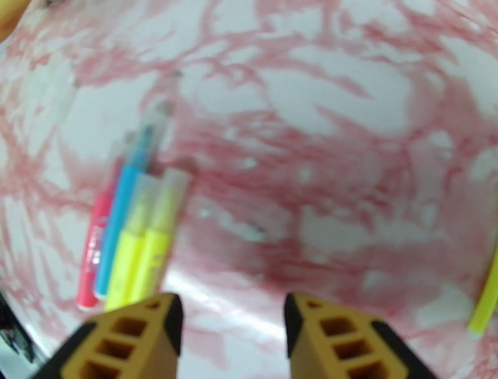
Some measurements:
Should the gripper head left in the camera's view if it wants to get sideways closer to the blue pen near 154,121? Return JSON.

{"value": "yes"}

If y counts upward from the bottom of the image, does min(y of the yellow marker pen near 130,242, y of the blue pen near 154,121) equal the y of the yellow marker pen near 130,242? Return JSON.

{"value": "yes"}

